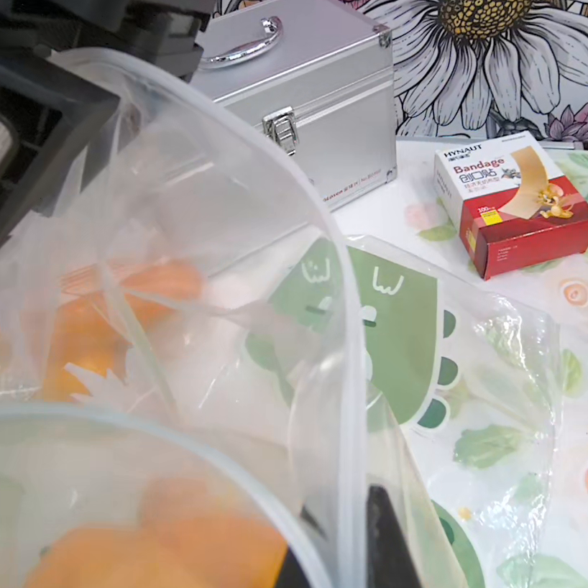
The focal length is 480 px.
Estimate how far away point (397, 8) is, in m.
0.57
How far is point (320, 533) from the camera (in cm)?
8.0
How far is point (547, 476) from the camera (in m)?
0.34
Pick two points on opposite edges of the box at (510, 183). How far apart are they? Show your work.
True span ≈ 13.6 cm
Endpoints: (498, 138), (534, 264)
Span in pixels = √((534 − 498)² + (264 − 138)²) = 131 px
